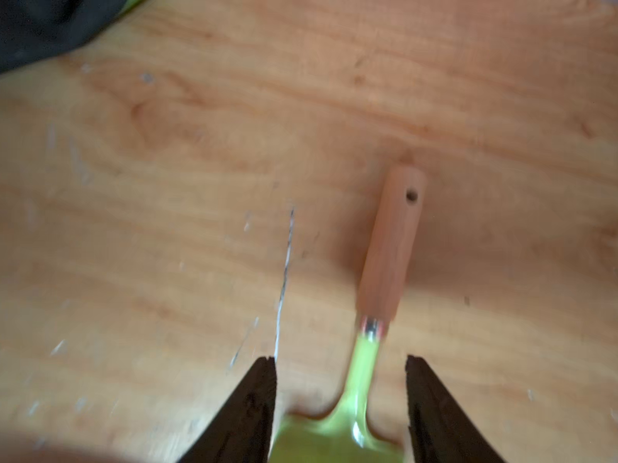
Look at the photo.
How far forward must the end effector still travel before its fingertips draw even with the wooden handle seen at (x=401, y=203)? Something like 7.5 centimeters.
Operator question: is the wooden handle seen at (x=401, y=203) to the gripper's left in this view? No.
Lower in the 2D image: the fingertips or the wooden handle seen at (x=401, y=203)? In the 2D image, the fingertips appear lower than the wooden handle seen at (x=401, y=203).
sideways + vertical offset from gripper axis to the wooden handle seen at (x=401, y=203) Go 3.0 centimeters right and 3.3 centimeters up.
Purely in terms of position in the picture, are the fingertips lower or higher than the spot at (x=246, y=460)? The fingertips are higher in the picture.
